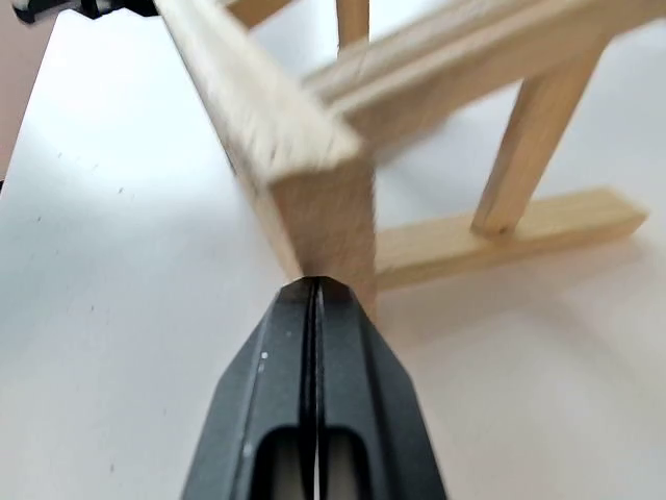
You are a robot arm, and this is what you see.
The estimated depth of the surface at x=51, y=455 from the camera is 15.6 centimeters.
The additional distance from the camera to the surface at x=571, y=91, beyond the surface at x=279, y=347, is 5.1 centimeters.
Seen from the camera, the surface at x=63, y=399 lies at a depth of 17.2 centimeters.
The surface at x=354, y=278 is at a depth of 10.5 centimeters.
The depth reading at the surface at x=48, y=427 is 16.4 centimeters.
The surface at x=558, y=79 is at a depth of 11.2 centimeters.
